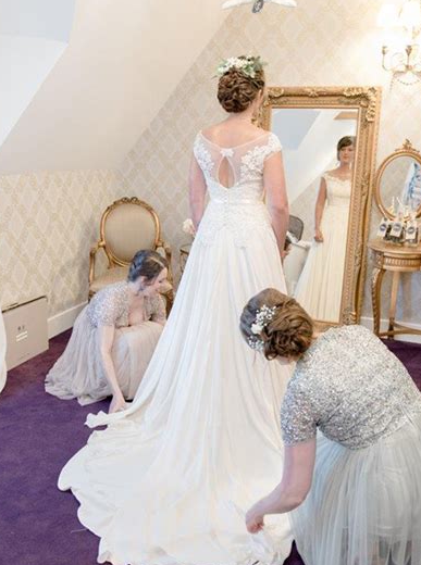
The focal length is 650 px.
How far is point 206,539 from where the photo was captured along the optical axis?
232 cm

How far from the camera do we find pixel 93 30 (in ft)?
11.8

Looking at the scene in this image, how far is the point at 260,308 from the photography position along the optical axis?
6.08 ft

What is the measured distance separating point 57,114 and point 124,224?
1110 mm

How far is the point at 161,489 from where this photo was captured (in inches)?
100

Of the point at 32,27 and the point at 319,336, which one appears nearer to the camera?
the point at 319,336

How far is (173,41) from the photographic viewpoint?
4.47m

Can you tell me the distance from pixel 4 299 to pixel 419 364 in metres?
2.75

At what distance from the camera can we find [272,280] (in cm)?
281

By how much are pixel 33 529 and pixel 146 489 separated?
44 cm

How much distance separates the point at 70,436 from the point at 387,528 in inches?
69.7

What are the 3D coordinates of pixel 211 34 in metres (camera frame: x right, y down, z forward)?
(0.01, -1.83, 4.82)

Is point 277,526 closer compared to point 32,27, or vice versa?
point 277,526

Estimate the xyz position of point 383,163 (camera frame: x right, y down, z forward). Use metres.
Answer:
(1.20, -0.82, 4.53)

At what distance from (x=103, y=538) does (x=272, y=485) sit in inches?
27.0

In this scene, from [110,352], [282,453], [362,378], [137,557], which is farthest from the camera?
[110,352]

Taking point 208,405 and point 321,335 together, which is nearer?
point 321,335

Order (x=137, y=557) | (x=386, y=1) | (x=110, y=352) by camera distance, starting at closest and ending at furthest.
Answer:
1. (x=137, y=557)
2. (x=110, y=352)
3. (x=386, y=1)

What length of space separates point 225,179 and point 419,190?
2.21 metres

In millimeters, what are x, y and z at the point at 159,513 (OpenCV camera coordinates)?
(-190, 860, 2418)

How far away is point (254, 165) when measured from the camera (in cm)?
270

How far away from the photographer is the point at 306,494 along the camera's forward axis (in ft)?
6.09

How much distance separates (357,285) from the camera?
4.77m
